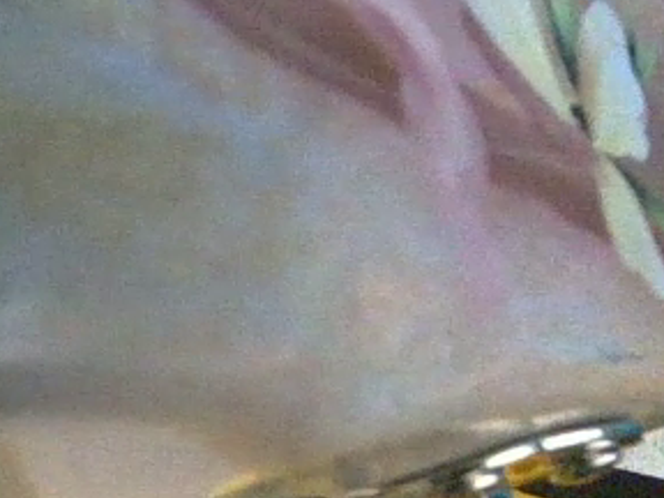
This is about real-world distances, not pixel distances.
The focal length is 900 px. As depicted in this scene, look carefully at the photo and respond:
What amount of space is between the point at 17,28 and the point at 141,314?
0.02 meters

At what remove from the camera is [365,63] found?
57 millimetres

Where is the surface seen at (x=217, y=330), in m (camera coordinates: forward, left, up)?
(0.049, 0.006, -0.004)

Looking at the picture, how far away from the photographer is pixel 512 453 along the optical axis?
0.07m

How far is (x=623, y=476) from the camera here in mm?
120

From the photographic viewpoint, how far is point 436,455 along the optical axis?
68mm

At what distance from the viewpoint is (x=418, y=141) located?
6.0 centimetres

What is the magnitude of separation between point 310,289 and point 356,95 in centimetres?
1.3

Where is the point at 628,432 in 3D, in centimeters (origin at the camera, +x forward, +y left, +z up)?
(8.3, -2.5, -1.5)

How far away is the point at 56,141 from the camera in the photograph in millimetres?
42

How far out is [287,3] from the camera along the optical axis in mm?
53

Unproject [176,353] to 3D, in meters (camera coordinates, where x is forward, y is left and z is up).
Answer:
(0.048, 0.008, -0.006)

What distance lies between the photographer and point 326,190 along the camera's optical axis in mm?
53

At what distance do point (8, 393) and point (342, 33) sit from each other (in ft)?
0.10

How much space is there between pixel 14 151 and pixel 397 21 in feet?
0.10

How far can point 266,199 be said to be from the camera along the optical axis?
51 mm
